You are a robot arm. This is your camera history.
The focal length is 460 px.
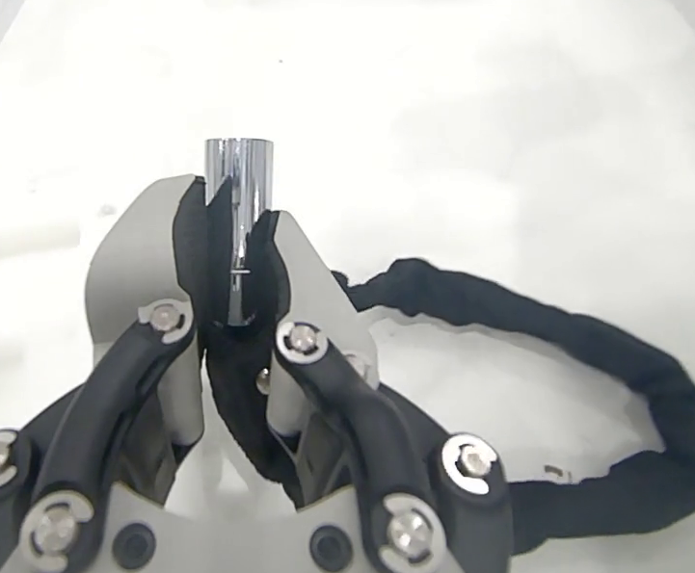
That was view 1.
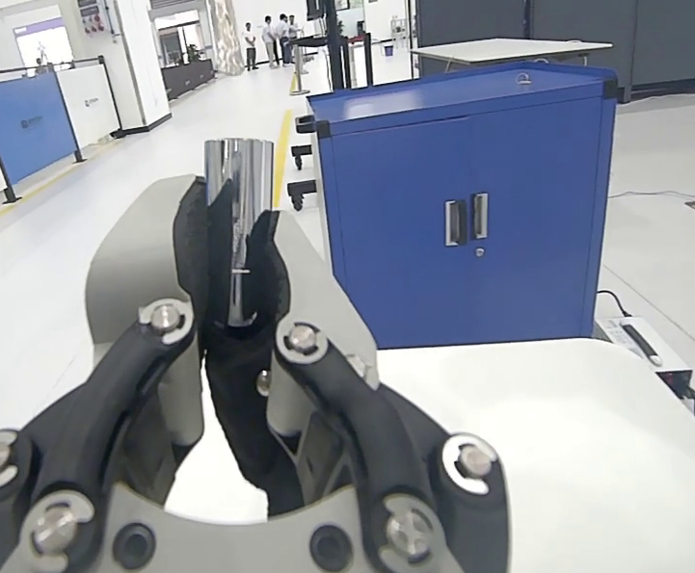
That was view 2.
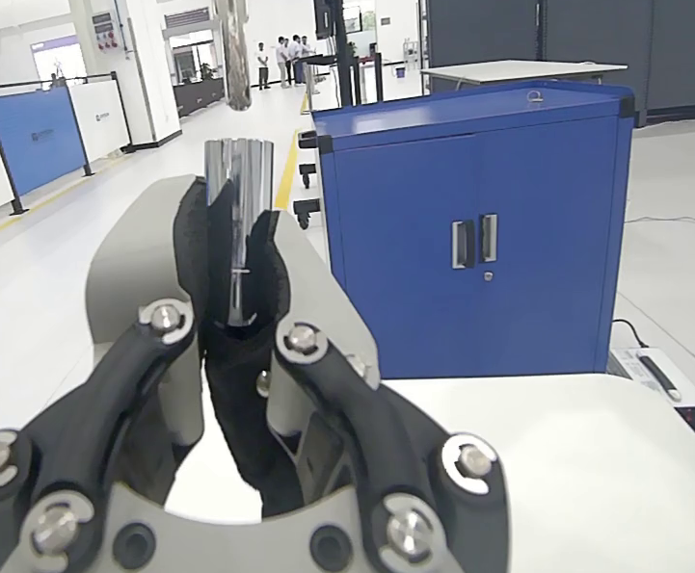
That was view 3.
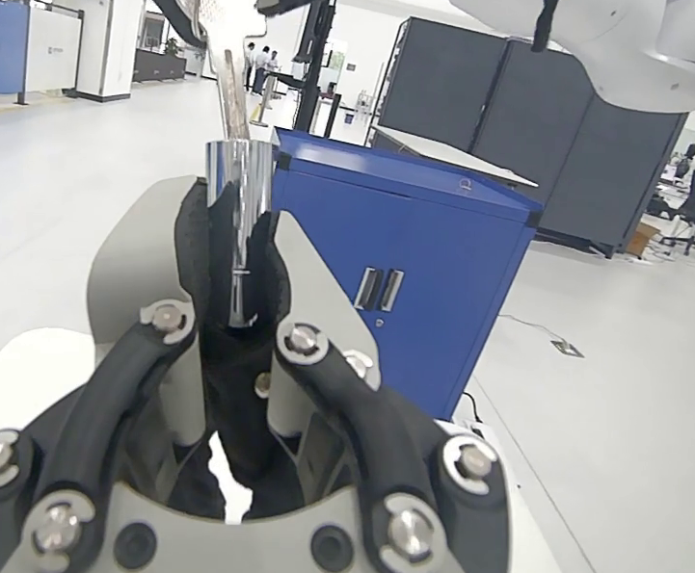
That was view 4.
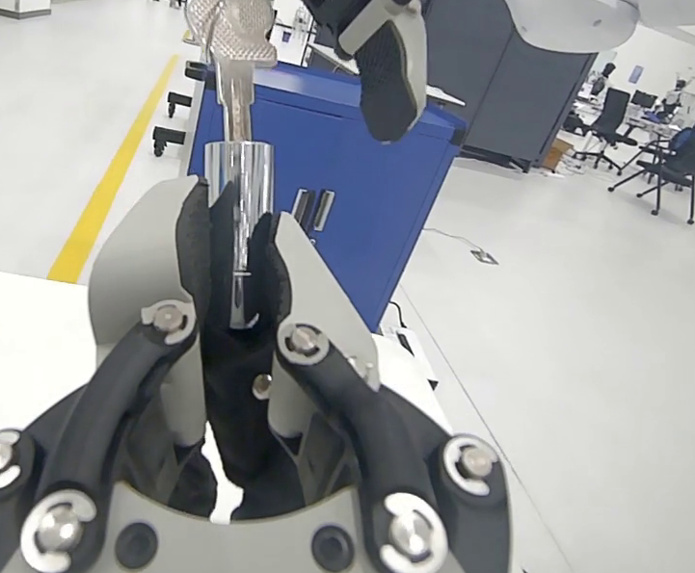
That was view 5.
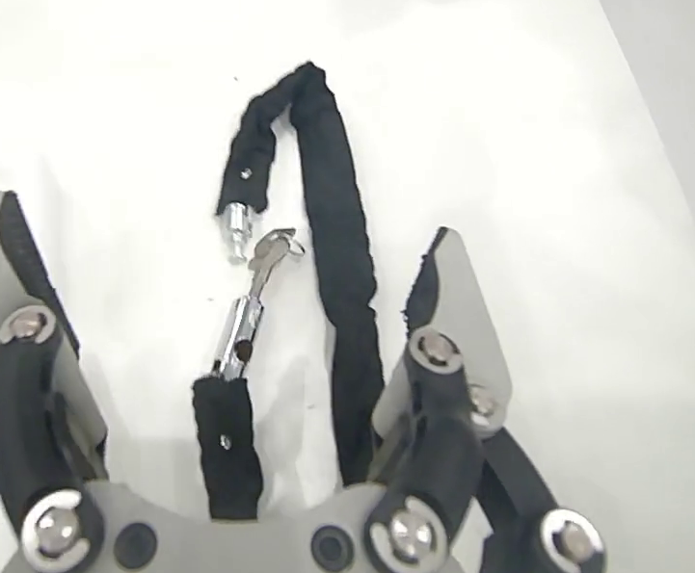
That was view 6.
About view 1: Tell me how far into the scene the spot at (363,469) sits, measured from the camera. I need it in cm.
The camera is 7.4 centimeters from the spot at (363,469).
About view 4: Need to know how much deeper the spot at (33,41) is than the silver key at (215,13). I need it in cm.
382.7 centimeters behind.
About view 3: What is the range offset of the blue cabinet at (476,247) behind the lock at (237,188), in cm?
by 97.7 centimeters
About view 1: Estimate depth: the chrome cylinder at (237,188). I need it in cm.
Roughly 11.8 centimeters.
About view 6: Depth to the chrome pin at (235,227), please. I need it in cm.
It's roughly 26.9 centimeters from the lens.
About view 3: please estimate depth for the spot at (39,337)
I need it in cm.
Around 180.5 centimeters.
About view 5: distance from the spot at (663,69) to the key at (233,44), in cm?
Approximately 834.3 centimeters.
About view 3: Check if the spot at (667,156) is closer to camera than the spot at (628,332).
no
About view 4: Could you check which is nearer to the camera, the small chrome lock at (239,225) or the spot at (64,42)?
The small chrome lock at (239,225) sits closer.
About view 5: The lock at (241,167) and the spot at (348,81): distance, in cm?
About 128.7 centimeters.
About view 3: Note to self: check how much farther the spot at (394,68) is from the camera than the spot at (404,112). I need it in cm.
Looks like 502.8 centimeters.
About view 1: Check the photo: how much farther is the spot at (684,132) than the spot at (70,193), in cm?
Estimated 10.8 centimeters.
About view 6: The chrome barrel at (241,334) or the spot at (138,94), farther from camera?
the spot at (138,94)
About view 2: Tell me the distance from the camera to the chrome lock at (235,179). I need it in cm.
Depth: 11.3 centimeters.
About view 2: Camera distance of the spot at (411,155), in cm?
I'd say 104.0 centimeters.
